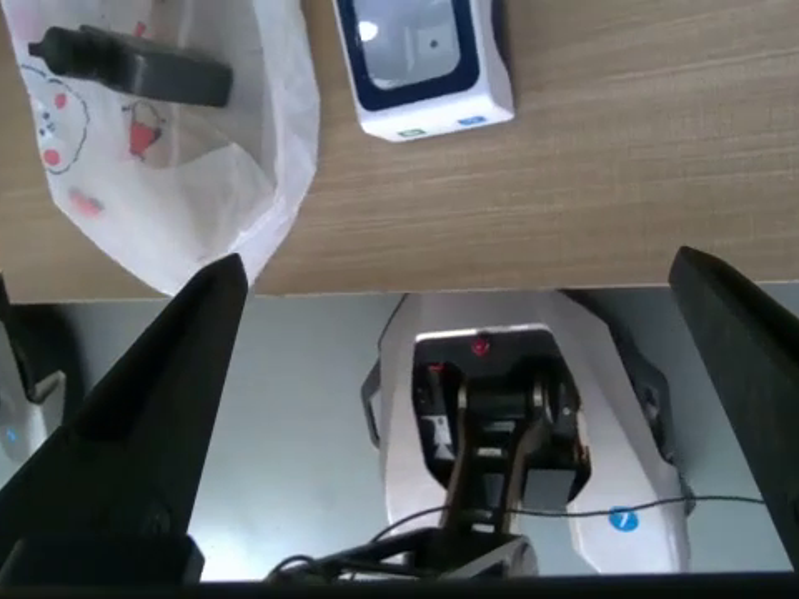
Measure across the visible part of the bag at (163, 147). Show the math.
Physical span ≈ 21.3 cm
Edges: (39, 147), (317, 147)
Span in pixels = 317 − 39 = 278 px
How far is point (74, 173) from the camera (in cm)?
43.4
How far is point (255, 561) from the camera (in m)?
1.715
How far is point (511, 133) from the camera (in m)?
0.377
